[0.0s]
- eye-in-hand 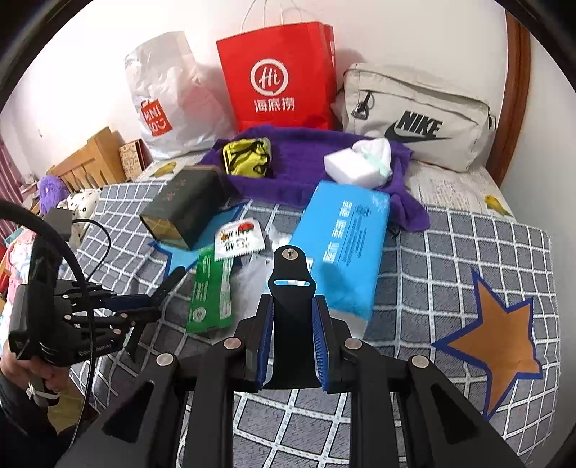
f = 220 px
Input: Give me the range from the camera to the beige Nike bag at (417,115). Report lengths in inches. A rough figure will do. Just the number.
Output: 13
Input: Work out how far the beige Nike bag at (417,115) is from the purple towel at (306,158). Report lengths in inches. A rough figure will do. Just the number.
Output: 10
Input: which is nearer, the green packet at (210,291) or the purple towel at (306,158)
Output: green packet
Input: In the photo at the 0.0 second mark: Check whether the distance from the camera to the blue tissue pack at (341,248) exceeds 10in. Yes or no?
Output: no
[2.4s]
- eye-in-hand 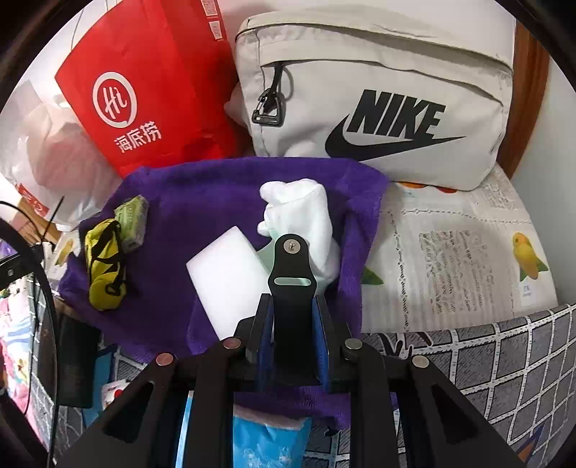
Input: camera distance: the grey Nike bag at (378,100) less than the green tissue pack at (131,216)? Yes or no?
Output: yes
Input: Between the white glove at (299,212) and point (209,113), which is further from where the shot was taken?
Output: point (209,113)
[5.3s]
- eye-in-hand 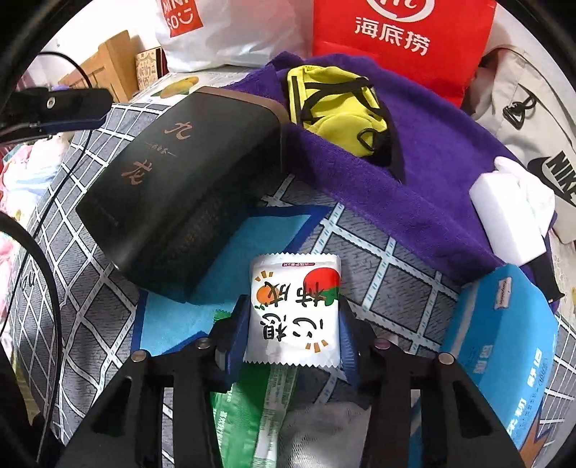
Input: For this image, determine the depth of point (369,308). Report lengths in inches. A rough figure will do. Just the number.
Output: 5
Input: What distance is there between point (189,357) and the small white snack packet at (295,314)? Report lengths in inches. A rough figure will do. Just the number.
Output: 2
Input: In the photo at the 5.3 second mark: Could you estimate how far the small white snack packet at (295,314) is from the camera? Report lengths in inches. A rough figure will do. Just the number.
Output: 4
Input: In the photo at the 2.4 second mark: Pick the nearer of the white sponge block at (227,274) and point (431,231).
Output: white sponge block at (227,274)
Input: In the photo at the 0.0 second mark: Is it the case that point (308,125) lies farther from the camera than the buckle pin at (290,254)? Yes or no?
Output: yes
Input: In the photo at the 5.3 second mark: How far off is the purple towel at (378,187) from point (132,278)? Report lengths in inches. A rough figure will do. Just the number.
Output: 5
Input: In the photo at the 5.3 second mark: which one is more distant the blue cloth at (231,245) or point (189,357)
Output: blue cloth at (231,245)
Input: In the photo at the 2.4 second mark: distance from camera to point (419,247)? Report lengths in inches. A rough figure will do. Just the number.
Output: 7
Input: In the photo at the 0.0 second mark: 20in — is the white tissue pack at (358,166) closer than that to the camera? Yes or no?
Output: yes
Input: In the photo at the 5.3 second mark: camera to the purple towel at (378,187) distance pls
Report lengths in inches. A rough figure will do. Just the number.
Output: 5
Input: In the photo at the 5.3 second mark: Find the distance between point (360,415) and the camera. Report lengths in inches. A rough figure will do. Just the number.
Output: 4
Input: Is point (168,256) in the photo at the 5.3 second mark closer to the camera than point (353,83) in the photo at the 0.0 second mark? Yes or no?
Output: yes
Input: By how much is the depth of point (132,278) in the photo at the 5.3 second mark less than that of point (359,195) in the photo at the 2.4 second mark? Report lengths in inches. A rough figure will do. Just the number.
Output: 4
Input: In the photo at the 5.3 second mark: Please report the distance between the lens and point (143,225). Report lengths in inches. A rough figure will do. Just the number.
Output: 3
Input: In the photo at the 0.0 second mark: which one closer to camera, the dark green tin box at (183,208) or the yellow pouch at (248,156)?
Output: dark green tin box
